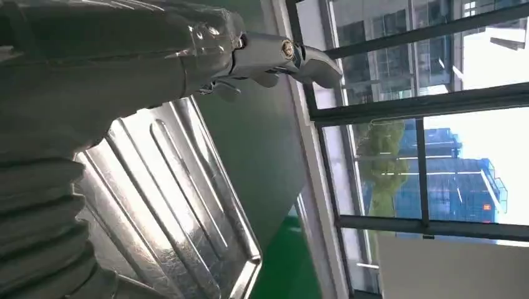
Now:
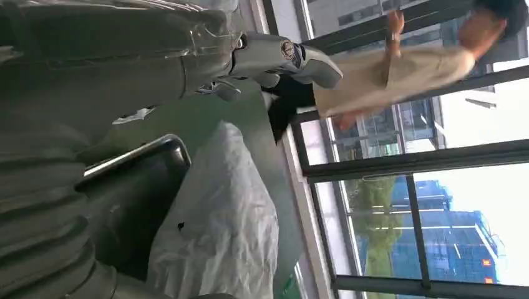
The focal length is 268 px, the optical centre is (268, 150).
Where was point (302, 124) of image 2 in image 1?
hidden
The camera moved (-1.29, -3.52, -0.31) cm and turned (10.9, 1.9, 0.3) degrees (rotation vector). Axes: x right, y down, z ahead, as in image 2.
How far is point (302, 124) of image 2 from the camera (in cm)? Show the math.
Same point in image 1: hidden, so can't triangulate
Estimated depth ≈ 261.9 cm
